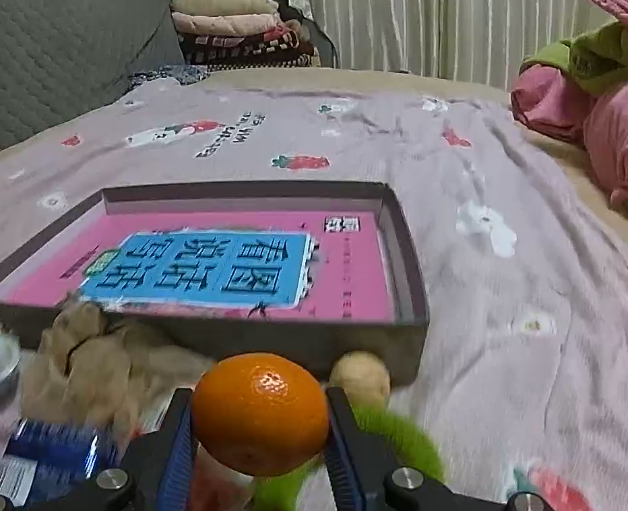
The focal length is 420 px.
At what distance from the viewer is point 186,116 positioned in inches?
30.31

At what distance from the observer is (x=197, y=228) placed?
36.9 centimetres

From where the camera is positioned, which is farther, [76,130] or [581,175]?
[76,130]

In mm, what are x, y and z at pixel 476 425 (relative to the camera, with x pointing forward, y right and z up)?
(178, 81, -80)

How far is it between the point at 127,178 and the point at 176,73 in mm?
1139

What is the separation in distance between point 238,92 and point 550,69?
789mm

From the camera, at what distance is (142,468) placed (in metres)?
0.071

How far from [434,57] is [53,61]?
7.573 ft

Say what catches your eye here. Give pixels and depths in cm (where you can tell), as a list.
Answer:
- green fuzzy ring [401,442]
- blue packet [50,452]: 13.6 cm
- beige crumpled cloth [91,361]: 16.8 cm
- small brown nut-like ball [360,378]: 17.8 cm
- shallow grey box [407,253]

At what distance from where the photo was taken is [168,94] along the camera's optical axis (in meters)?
0.984

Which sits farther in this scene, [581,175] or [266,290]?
[581,175]

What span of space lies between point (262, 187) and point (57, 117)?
0.926 metres

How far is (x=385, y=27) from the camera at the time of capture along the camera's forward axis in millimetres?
2454

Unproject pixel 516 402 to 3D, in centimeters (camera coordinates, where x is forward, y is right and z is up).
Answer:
(19.2, 11.0, -7.5)

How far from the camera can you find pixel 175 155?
1.867 feet

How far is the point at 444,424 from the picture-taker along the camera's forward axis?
18.0 centimetres

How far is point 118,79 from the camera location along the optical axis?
1.253 meters

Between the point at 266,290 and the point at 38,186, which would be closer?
the point at 266,290
